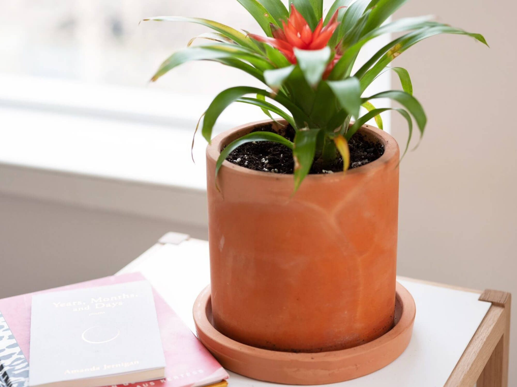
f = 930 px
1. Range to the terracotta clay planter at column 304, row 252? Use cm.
Approx. 86.3 cm.
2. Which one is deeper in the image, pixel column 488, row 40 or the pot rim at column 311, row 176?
Pixel column 488, row 40.
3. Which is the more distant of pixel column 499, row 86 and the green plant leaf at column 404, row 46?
Pixel column 499, row 86.
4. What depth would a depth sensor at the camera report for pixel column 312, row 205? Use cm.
Approx. 84.8 cm.
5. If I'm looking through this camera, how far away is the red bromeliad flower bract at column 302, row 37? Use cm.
Approx. 84.6 cm.
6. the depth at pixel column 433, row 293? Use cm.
Approx. 108.6 cm.
